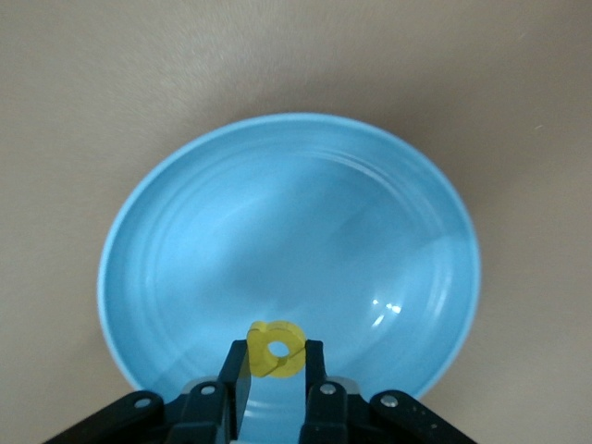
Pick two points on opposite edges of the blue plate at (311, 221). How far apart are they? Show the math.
Real span ≈ 18.5 cm
Edge pixels: (101, 258), (477, 254)
Span in the image = √((477 − 101)² + (258 − 254)²) = 376 px
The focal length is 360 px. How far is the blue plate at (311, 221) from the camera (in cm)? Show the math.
Depth = focal length × real span ÷ span in the image = 360 × 18.5 ÷ 376 = 17.7 cm
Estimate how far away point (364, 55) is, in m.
0.17
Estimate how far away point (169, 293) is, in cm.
19.5
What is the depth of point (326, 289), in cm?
20.6
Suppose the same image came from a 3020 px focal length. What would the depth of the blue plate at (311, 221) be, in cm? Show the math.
Depth = focal length × real span ÷ span in the image = 3020 × 18.5 ÷ 376 = 148.6 cm
